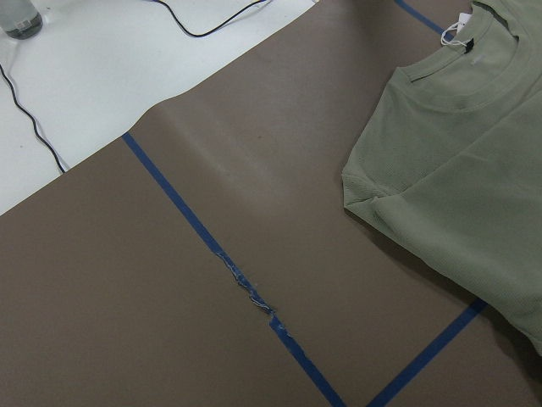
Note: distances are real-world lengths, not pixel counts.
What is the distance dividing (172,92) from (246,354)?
44.3cm

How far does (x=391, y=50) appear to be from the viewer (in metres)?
0.502

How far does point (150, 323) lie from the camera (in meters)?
0.386

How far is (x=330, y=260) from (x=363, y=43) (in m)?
0.295

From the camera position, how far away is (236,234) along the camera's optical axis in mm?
416

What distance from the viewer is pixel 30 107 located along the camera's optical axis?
649 millimetres

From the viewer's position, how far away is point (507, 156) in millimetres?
425

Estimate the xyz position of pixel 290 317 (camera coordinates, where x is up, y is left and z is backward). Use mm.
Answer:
(-107, -19, -377)

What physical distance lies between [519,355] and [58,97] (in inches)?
28.42

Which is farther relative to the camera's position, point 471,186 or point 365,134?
point 365,134

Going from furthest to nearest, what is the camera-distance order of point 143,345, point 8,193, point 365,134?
1. point 8,193
2. point 365,134
3. point 143,345

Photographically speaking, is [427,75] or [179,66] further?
[179,66]

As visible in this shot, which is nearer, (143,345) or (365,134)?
(143,345)

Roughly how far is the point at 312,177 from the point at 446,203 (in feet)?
0.465

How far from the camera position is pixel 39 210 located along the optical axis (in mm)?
447

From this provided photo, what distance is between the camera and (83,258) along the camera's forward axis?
0.420 m

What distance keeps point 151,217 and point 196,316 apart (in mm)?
122

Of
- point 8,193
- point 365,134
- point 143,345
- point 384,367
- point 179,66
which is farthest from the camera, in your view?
point 179,66

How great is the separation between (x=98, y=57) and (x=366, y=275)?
592 millimetres

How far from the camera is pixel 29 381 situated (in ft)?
1.221

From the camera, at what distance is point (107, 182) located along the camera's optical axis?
456 millimetres

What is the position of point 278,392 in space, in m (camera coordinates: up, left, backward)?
(-0.166, -0.006, -0.351)

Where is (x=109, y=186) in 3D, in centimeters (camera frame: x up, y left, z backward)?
(2.2, 18.6, -45.3)
